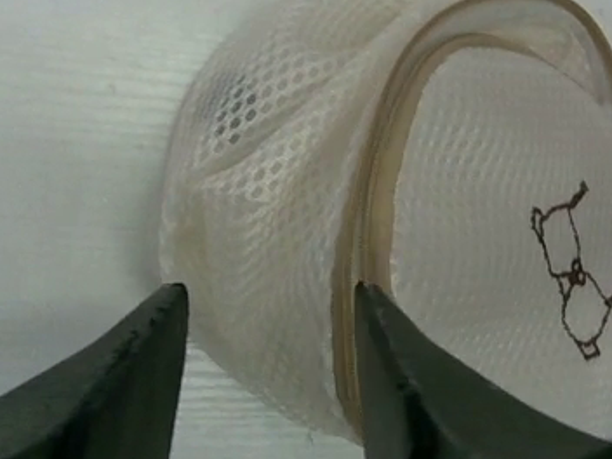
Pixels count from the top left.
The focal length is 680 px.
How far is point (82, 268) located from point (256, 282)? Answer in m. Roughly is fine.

0.07 m

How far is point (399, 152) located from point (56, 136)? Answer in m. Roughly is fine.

0.11 m

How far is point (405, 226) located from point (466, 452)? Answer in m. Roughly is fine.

0.12 m

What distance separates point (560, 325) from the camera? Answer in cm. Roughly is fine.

22 cm

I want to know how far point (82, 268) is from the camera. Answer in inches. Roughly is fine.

9 in

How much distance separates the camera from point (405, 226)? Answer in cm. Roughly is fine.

18 cm

